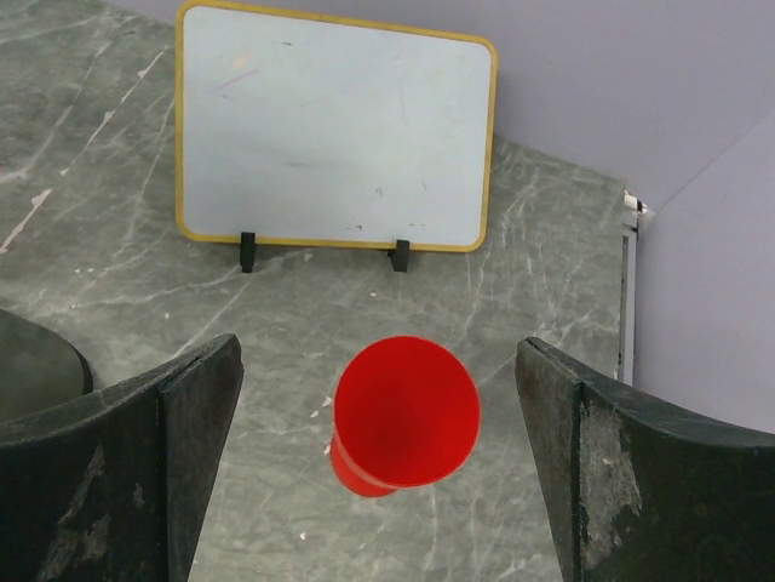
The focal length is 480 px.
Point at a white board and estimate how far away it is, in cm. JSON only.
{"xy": [340, 132], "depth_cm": 45.2}
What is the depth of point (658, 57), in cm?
46.2
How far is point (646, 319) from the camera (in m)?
0.54
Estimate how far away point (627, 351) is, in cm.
51.4
